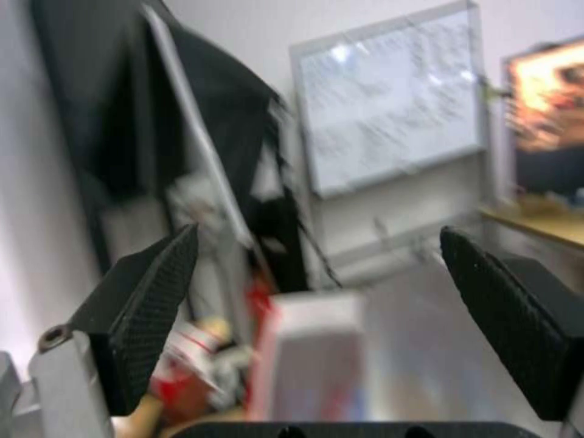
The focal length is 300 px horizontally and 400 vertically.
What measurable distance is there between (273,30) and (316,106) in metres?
0.58

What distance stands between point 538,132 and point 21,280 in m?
1.53

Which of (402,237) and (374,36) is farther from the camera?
(402,237)

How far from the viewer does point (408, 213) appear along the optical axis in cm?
274.2

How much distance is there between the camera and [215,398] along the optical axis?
1.02 metres

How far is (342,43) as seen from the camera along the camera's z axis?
224.2 centimetres

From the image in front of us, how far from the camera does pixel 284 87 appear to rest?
7.786 ft

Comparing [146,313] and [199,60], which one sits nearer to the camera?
[146,313]

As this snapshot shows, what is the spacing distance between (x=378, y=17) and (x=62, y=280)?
245.4cm

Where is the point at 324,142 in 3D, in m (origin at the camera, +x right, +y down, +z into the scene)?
(0.244, -0.447, 2.320)

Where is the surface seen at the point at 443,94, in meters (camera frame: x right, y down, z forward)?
(1.207, -0.746, 2.350)

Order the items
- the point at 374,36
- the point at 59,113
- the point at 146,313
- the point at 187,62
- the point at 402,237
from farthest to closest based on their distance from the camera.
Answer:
the point at 402,237 > the point at 374,36 > the point at 187,62 > the point at 59,113 > the point at 146,313

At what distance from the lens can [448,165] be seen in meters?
2.71

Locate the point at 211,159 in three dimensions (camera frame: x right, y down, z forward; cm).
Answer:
(-29.3, -15.5, 104.1)

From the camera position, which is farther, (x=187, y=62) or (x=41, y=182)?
(x=187, y=62)

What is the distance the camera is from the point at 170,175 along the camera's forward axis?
913mm

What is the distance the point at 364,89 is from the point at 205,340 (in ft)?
5.98

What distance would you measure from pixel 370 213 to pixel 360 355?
7.909 ft

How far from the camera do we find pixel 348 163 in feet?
7.73

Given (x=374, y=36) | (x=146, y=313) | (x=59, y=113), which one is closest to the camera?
(x=146, y=313)

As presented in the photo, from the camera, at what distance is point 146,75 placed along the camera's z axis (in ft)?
2.72

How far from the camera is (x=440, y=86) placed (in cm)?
233.6

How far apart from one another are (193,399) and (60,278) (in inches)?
20.36
